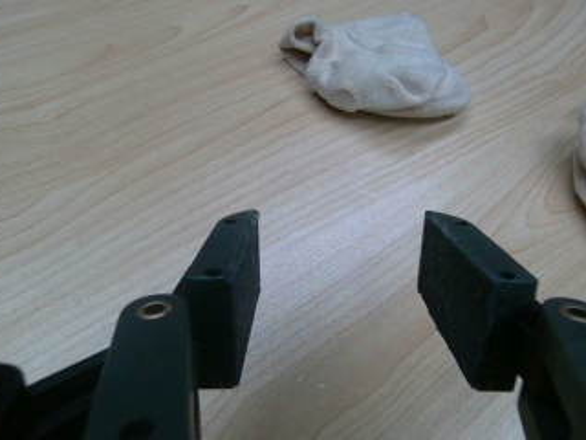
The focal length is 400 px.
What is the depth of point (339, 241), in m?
0.168
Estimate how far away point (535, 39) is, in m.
0.260
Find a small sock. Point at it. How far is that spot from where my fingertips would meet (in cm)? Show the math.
Where the fingertips would meet: at (336, 246), depth ≈ 11.4 cm
Small sock: at (368, 61), depth ≈ 20.2 cm
Forward = object depth − fingertip depth = 20.2 − 11.4 = 8.8 cm
Right of the fingertips ≈ 2.4 cm
Down from the fingertips ≈ -8.8 cm
Distance = √(forward² + right² + down²) = √(8.8² + 2.4² + (-8.8)²) = 12.7 cm
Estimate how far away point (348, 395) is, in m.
0.134
